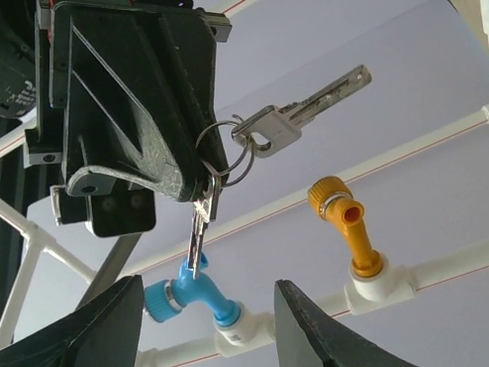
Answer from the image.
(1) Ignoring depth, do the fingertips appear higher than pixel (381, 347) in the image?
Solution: yes
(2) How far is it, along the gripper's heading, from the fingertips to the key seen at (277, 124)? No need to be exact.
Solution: approximately 2 cm
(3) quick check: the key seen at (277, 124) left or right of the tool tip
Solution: right
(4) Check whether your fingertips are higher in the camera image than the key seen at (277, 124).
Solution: no
